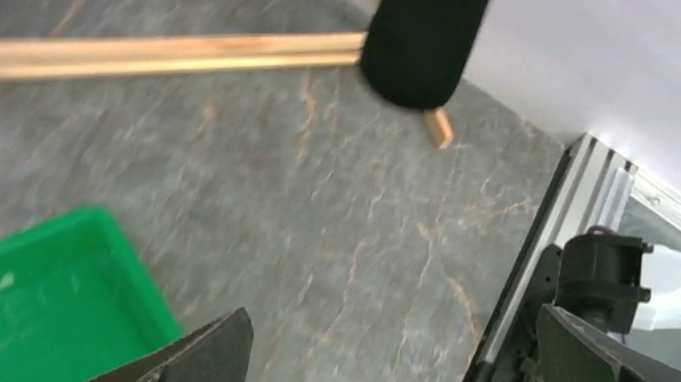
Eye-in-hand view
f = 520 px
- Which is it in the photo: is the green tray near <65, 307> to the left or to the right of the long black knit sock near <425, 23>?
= left
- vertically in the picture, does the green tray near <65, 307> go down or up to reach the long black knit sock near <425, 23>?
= up
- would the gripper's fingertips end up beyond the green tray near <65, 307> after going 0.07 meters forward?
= Nope.
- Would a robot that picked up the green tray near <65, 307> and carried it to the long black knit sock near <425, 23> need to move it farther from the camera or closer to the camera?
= closer
